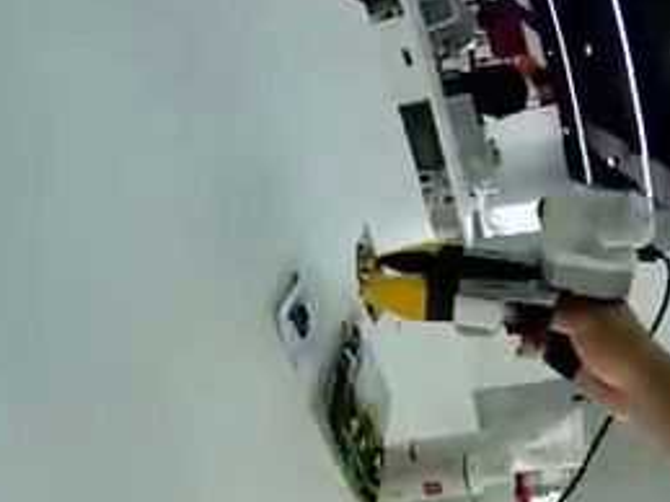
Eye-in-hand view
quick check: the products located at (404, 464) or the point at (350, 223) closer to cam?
the products located at (404, 464)

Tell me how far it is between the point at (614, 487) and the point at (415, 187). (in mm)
about 2599 mm

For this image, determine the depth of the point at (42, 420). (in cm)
about 15.1 cm

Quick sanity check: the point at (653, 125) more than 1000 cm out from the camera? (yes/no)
no

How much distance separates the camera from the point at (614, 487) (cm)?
about 264.9 cm

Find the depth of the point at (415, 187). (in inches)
about 42.0 in

